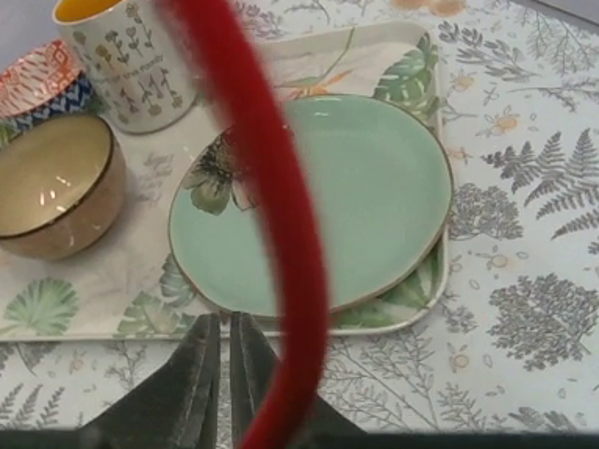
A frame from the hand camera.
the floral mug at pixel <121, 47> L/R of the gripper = left
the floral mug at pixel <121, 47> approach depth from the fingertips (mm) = 362
